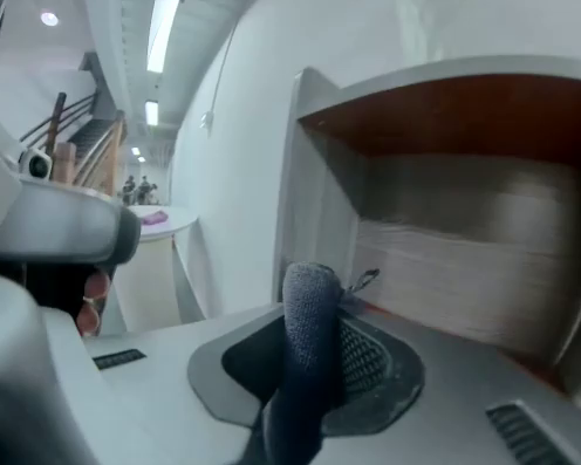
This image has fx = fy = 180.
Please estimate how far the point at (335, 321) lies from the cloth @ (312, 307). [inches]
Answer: 0.7in.
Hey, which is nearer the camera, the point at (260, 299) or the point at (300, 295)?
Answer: The point at (300, 295).
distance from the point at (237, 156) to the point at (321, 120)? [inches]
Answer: 20.8in.
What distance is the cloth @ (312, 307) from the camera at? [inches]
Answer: 3.4in.
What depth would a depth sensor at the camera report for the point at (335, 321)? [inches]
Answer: 3.5in.
